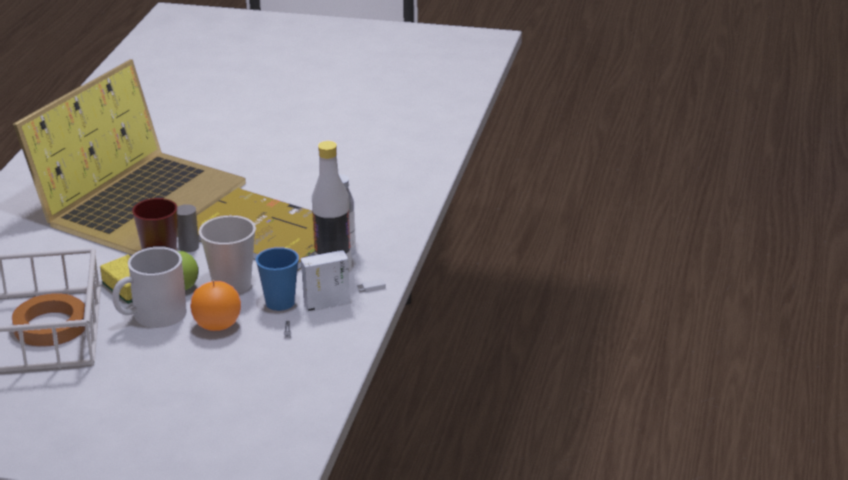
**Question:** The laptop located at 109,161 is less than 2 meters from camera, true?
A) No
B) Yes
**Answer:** A

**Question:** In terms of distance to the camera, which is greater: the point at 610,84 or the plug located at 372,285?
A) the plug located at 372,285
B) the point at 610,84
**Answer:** B

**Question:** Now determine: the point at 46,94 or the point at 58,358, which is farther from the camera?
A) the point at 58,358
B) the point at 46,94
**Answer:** B

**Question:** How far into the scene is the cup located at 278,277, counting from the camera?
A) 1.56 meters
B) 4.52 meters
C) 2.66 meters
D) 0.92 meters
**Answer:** C

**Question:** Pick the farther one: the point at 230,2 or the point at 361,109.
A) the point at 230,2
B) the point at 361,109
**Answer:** A

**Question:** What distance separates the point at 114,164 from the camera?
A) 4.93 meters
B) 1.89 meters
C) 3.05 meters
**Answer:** C

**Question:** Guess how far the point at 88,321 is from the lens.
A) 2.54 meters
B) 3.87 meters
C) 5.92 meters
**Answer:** A

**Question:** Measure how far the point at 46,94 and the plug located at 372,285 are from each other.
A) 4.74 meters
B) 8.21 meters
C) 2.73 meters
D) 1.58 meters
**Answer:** C

